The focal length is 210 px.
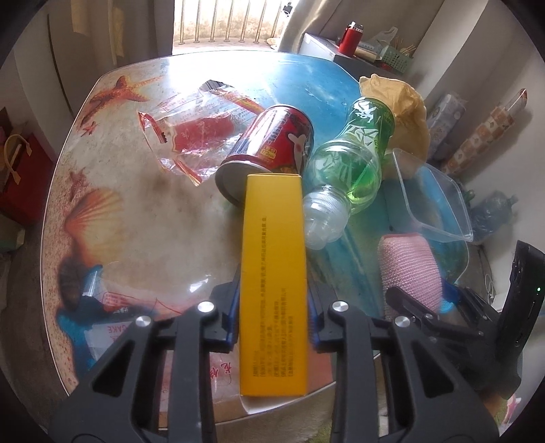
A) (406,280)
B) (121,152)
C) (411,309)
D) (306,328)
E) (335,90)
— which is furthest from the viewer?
(335,90)

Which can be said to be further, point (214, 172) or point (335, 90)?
point (335, 90)

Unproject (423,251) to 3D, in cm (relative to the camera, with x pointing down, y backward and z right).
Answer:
(3.7, -18.1, 16.0)

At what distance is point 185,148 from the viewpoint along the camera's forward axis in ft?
0.646

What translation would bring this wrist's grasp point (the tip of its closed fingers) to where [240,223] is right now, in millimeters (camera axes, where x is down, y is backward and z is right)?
(-29, -55, -29)

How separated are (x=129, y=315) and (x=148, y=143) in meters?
0.177

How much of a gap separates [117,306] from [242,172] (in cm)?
15.3

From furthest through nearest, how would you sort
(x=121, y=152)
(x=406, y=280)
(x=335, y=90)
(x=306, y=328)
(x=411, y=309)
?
(x=335, y=90), (x=121, y=152), (x=406, y=280), (x=411, y=309), (x=306, y=328)

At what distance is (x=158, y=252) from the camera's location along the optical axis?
156 millimetres

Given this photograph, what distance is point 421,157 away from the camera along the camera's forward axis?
0.255 m

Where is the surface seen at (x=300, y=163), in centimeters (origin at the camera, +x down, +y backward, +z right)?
(-4.2, -15.9, 2.0)

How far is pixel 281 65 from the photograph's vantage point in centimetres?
35.2

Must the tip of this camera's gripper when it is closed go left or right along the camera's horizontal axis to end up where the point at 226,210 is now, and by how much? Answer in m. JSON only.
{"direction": "left", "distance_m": 0.043}

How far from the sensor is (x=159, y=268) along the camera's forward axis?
0.495ft

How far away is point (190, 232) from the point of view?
17.1cm

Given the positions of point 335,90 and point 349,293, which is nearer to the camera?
point 349,293

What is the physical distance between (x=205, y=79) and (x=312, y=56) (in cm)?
89.6

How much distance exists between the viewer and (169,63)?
29.6 cm

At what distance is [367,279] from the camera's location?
0.188 m

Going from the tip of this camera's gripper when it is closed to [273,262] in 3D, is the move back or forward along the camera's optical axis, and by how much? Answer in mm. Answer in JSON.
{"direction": "back", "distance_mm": 39}

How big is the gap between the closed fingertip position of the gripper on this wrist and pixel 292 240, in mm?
42

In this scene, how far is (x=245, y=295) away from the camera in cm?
8.5

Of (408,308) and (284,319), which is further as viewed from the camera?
(408,308)

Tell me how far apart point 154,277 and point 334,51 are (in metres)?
1.085

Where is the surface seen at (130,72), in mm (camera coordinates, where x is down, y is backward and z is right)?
(-287, -267, -285)

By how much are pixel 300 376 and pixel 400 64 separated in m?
1.426
